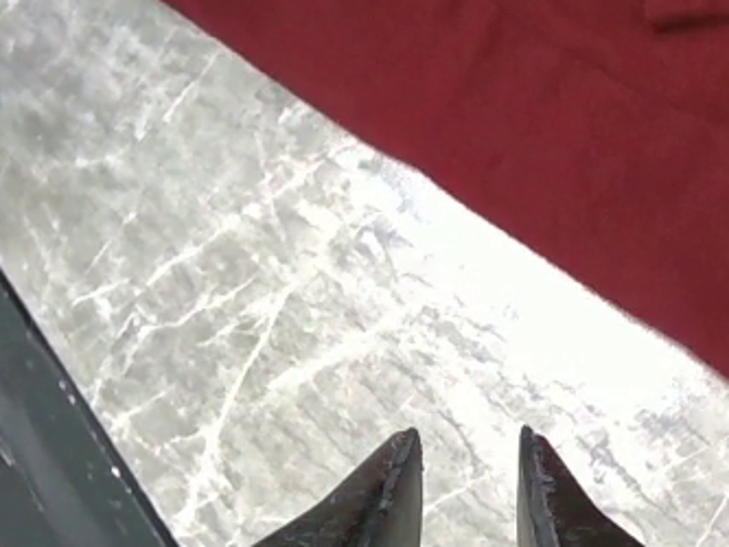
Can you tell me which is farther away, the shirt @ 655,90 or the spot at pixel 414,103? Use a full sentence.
Of the two, the shirt @ 655,90 and the spot at pixel 414,103, the farther is the spot at pixel 414,103.
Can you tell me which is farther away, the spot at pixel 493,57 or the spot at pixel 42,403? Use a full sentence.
Of the two, the spot at pixel 493,57 and the spot at pixel 42,403, the farther is the spot at pixel 42,403.
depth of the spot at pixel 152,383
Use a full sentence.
The estimated depth of the spot at pixel 152,383 from the camera is 450 millimeters.
